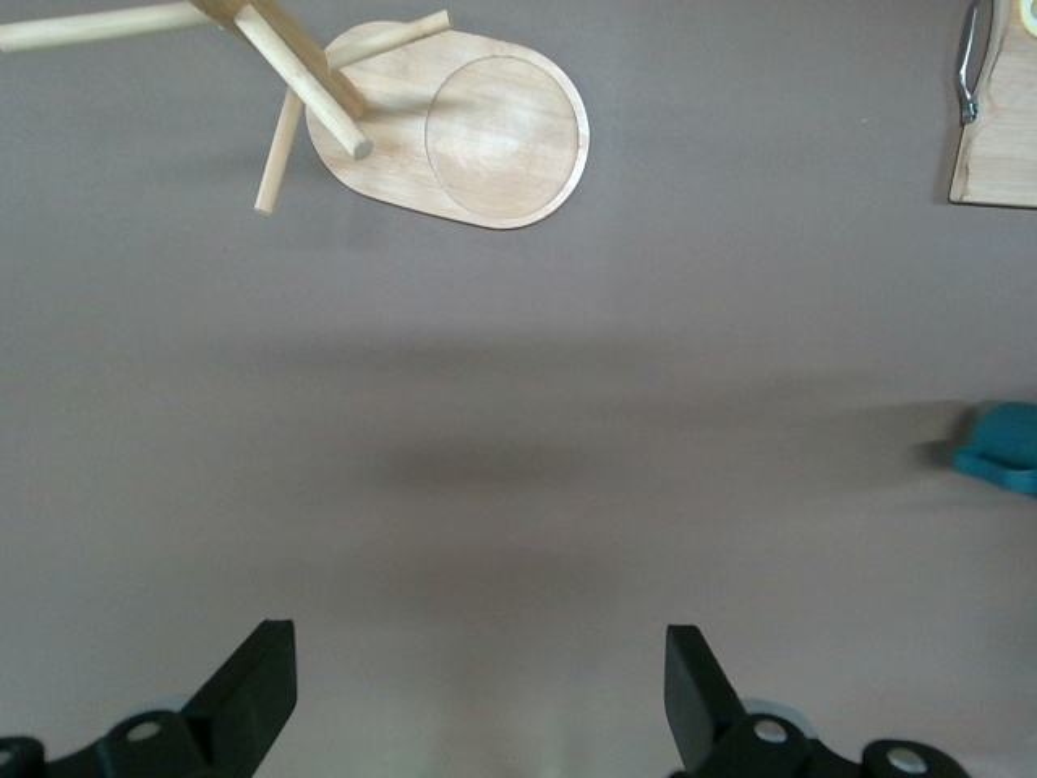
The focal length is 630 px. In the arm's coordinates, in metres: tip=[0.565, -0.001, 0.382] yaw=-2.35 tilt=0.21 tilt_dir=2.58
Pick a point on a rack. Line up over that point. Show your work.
Rack: at (472, 136)
Spot straight below the gripper: (488, 335)
Offset right in the image ~ -0.006 m
Offset up in the image ~ 0.158 m
Image right, in the arm's axes = (cos(yaw), sin(yaw)) = (cos(-2.35), sin(-2.35)) = (-0.703, -0.711)
Image up, in the arm's axes = (-sin(yaw), cos(yaw)) = (0.711, -0.703)
Move = offset right * image right + offset up * image up = -0.006 * (-0.703, -0.711) + 0.158 * (0.711, -0.703) = (0.117, -0.107) m
Goal = tip + move = (0.565, -0.001) + (0.117, -0.107) = (0.682, -0.108) m
Length of the move = sqrt(0.117**2 + (-0.107)**2) = 0.159 m
Lined up before the move (within 0.02 m)? 0.159 >= 0.02, so no
